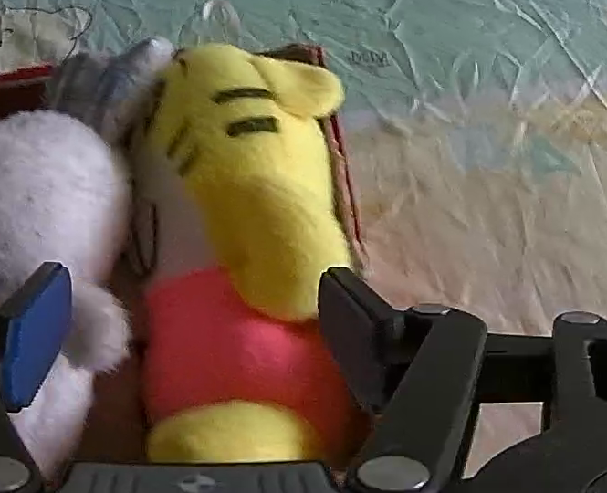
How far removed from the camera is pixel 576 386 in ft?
0.252

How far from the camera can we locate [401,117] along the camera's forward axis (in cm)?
41.8

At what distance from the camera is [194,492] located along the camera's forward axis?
0.195 ft

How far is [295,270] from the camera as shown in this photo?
0.606 ft

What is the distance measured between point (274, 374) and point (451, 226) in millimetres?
208

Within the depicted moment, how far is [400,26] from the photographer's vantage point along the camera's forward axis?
47.2cm

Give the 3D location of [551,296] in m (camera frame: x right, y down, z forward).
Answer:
(0.127, 0.029, 0.336)

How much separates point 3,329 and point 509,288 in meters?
0.291

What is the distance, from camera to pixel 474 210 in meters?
0.372

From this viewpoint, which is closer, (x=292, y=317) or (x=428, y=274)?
(x=292, y=317)

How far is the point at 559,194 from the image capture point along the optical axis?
374mm

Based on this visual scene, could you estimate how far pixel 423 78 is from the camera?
1.439ft

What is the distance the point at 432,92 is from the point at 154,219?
27.4cm

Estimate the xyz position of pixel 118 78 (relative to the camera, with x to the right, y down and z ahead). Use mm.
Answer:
(-62, -55, 218)

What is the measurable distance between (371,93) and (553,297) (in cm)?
17.9

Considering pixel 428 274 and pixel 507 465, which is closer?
pixel 507 465

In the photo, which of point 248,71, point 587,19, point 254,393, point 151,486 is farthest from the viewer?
point 587,19

